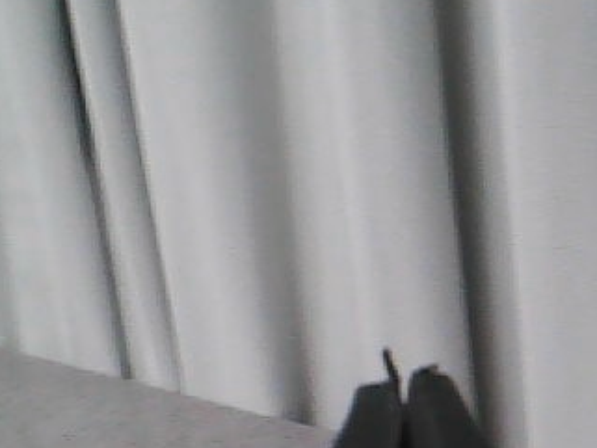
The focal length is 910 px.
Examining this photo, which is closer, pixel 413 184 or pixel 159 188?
pixel 413 184

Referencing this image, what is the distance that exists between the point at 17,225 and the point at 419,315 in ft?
1.452

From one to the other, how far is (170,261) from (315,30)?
0.236m

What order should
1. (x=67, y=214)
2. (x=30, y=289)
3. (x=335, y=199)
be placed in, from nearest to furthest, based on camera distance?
(x=335, y=199) → (x=67, y=214) → (x=30, y=289)

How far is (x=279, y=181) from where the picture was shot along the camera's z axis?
0.680 metres

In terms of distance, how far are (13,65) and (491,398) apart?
1.534 ft

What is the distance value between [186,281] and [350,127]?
0.231 meters

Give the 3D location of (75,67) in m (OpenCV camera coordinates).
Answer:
(-0.180, -0.128, 0.771)

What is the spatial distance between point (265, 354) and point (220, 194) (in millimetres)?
129

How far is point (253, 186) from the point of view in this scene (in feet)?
2.214

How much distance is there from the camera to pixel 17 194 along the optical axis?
0.862 meters

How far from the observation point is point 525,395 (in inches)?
22.91

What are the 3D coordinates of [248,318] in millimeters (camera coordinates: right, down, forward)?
(-38, 72, 707)

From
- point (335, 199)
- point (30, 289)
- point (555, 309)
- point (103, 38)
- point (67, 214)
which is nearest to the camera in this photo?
point (555, 309)

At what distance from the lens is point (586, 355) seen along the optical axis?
0.530m

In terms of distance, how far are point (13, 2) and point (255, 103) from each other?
0.226m

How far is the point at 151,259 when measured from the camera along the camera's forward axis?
76.5cm

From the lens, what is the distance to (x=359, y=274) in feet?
1.953

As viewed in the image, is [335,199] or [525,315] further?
[335,199]

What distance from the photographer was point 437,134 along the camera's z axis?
0.559 metres

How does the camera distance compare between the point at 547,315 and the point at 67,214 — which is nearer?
the point at 547,315

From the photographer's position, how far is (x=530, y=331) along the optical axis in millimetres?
542

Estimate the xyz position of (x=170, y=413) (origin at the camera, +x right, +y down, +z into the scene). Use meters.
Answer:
(-0.099, 0.148, 0.736)
